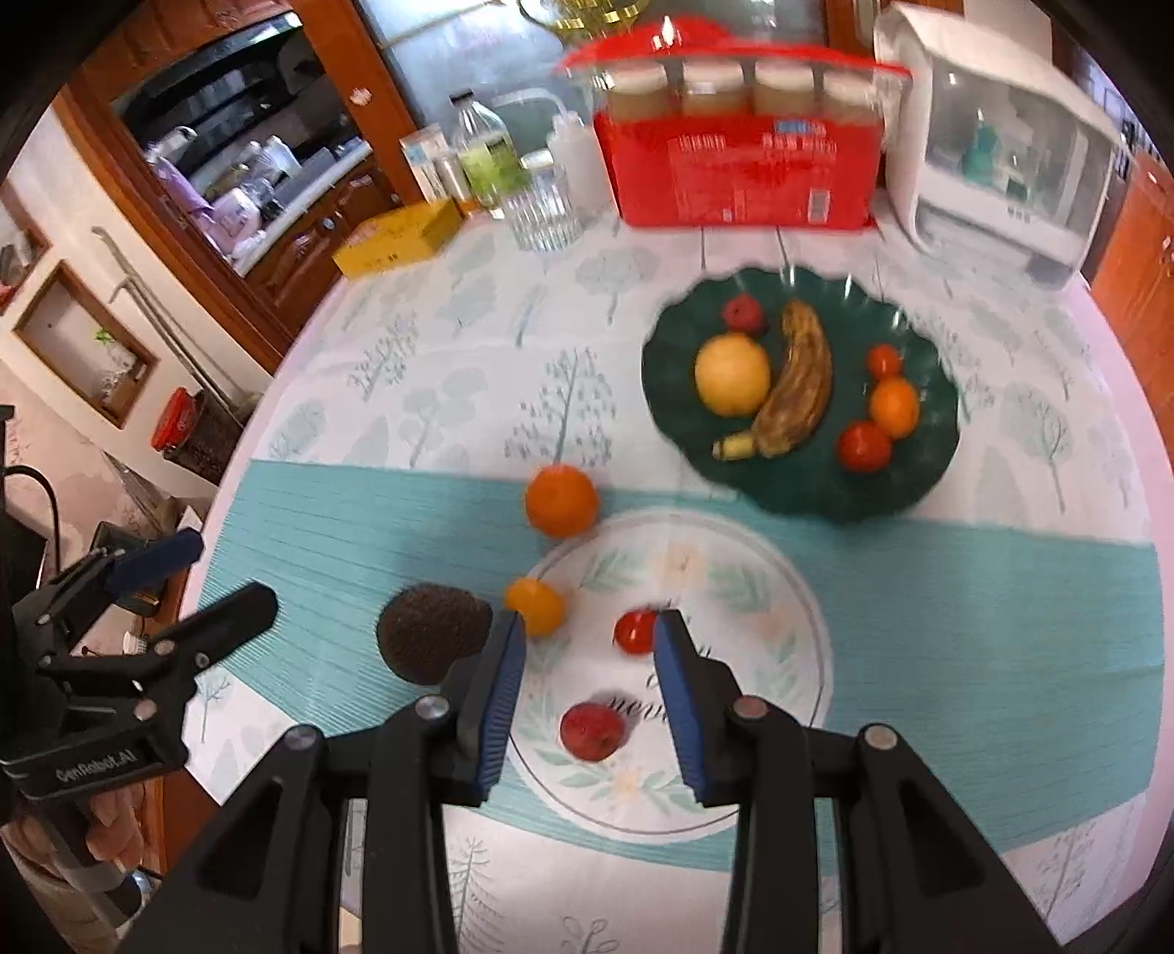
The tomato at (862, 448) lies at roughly 24 cm from the camera.
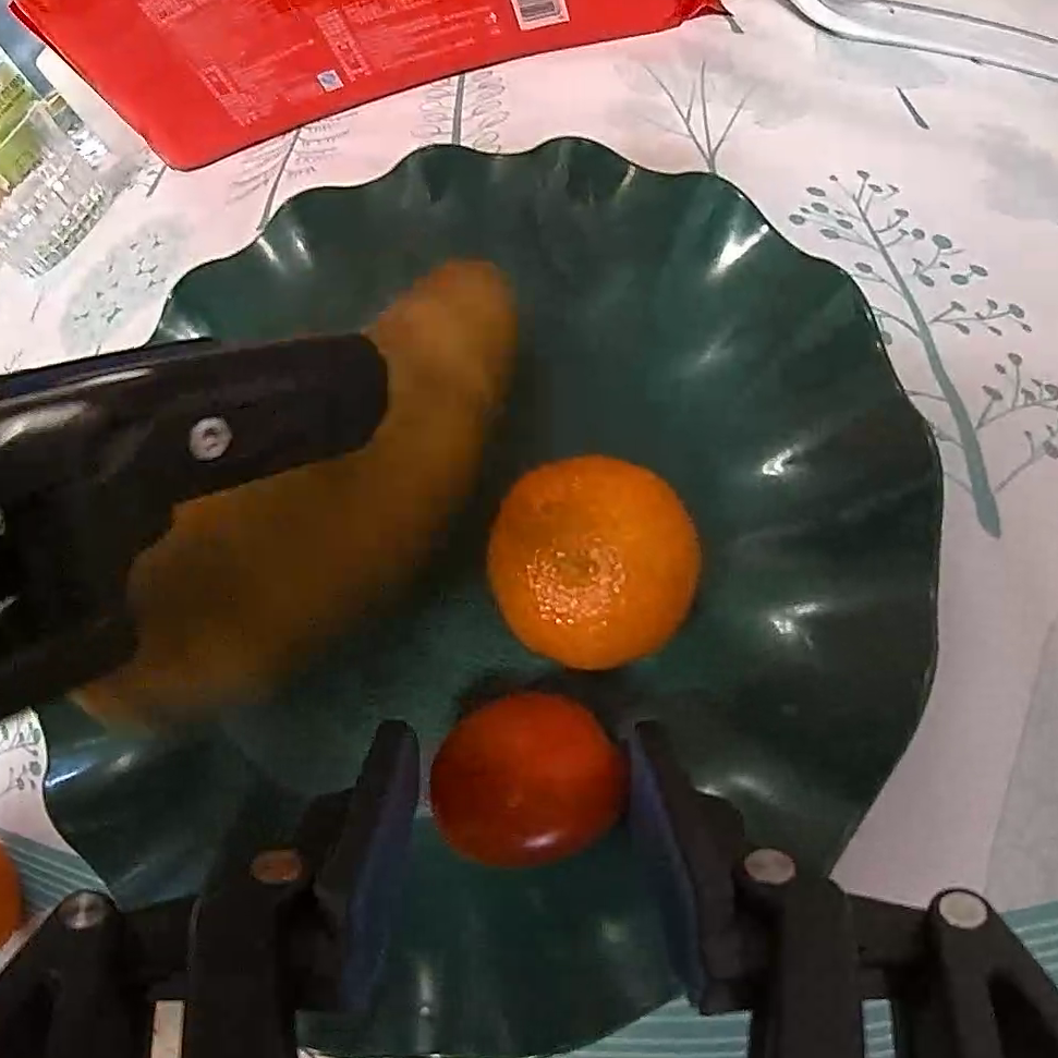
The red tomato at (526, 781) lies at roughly 11 cm from the camera.
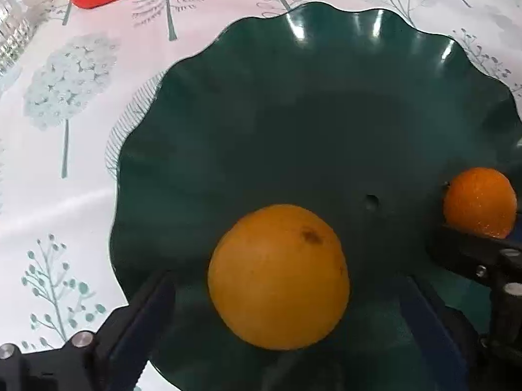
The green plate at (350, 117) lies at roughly 16 cm from the camera.
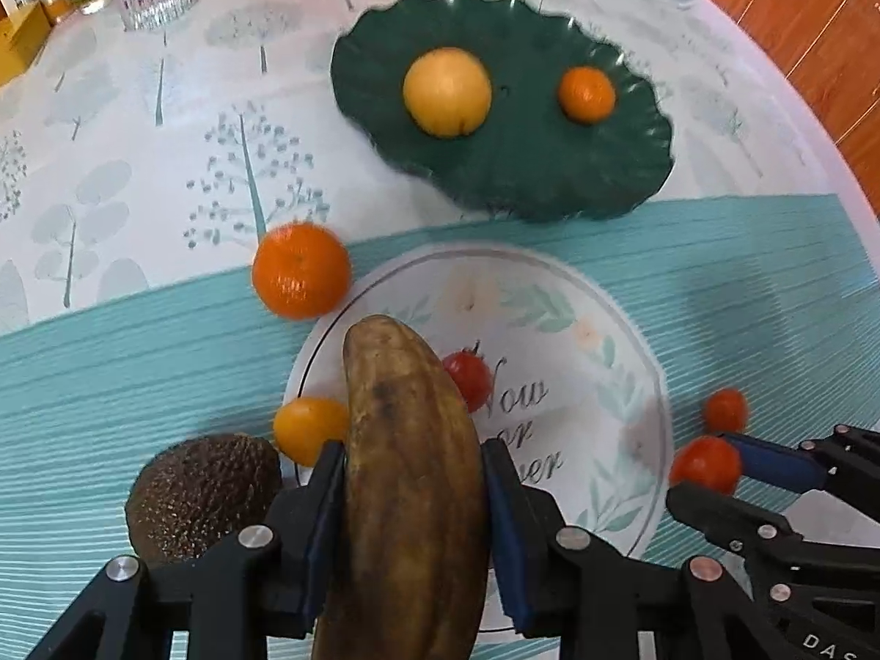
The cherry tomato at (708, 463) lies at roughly 15 cm from the camera.
